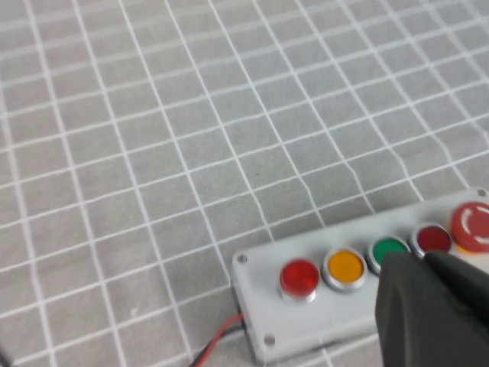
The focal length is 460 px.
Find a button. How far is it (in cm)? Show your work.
Location: (469, 228)
Opposite edges: (469, 202), (469, 251)
Size in the image = 251 - 202 = 49 px
Physical size ~ 3.5 cm
Depth = focal length * physical size / size in the image = 460 * 3.5 / 49 = 32.9 cm
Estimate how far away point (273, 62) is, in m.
0.50
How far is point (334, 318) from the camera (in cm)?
30.1
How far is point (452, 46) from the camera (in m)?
0.52
